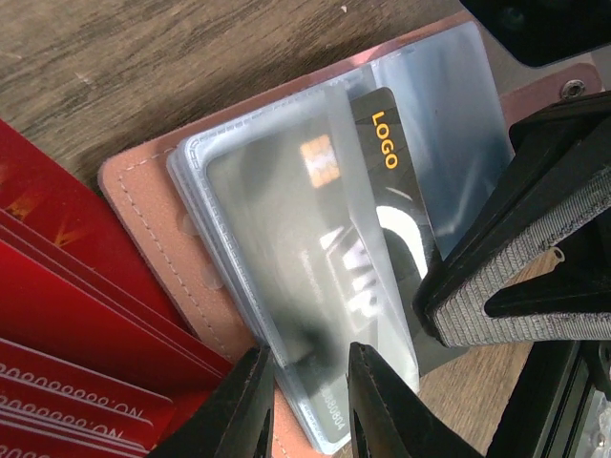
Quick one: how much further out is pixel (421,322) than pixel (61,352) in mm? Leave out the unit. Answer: 49
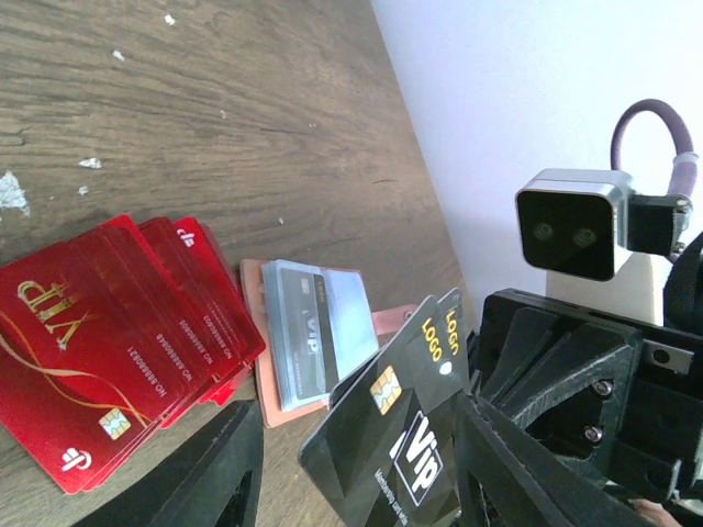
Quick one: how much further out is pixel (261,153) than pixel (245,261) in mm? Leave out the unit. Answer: 56
